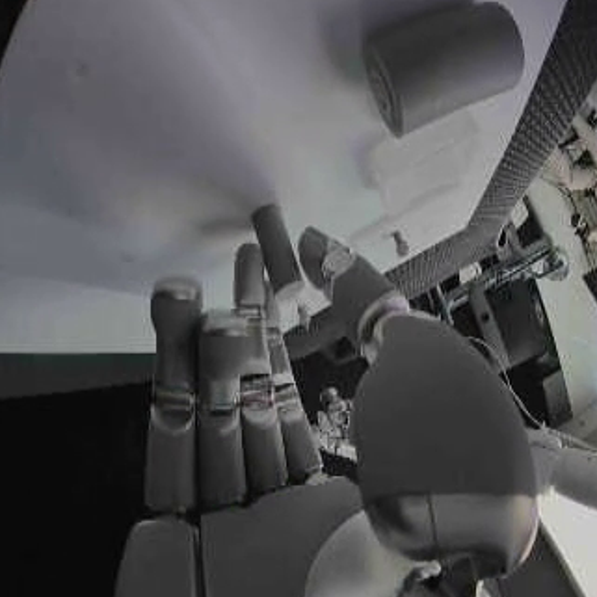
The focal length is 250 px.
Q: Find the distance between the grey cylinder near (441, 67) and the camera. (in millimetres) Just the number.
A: 63
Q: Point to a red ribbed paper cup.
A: can't see any red ribbed paper cup
